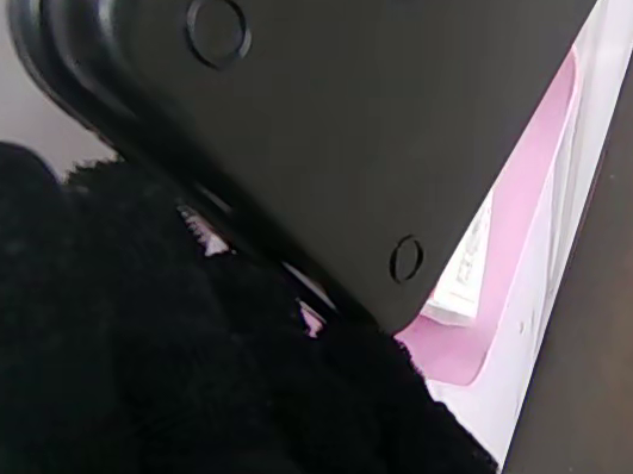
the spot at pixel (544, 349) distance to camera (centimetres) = 52.0
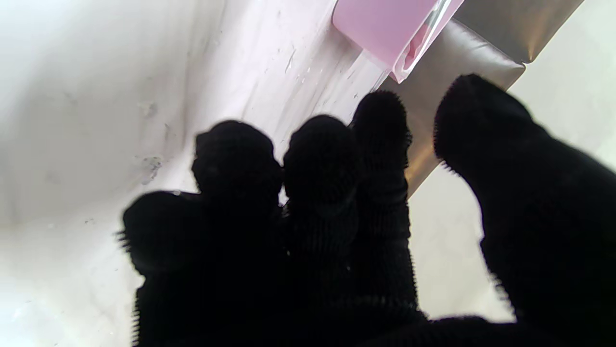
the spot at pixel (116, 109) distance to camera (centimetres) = 10.8
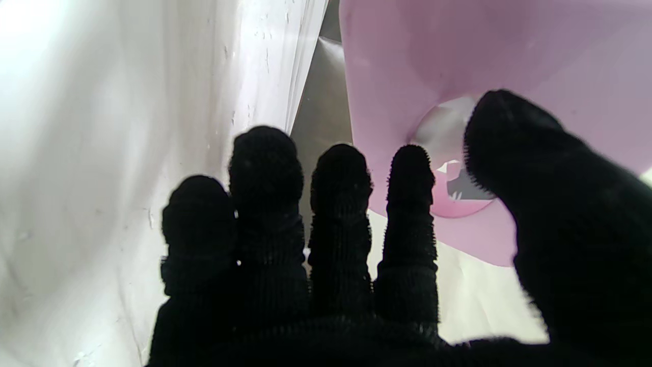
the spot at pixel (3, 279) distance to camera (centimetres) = 10.4
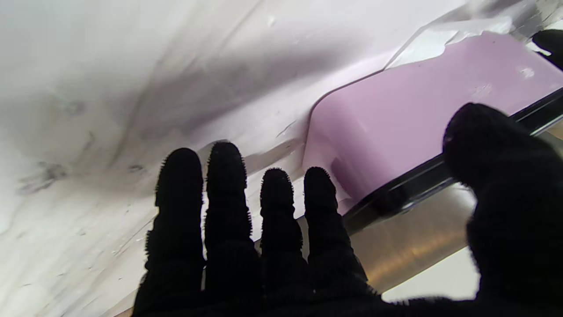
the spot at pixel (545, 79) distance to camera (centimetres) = 14.9
